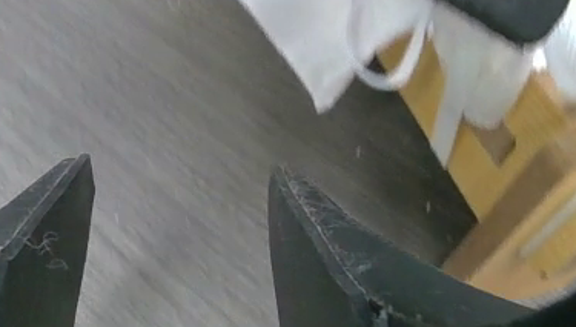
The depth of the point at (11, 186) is 24.3 centimeters.
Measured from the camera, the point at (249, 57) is 30.3 centimeters away.
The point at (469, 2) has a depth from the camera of 13.4 centimeters.
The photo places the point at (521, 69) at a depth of 16.9 centimeters.
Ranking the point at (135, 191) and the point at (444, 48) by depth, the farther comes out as the point at (135, 191).
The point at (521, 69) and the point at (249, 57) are 15.5 centimeters apart.
